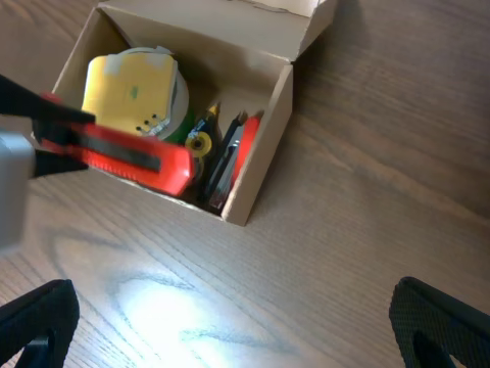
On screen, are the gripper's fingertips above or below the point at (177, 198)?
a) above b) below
b
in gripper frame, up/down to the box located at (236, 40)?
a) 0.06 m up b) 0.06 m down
a
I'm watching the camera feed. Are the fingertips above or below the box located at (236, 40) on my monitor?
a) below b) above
a
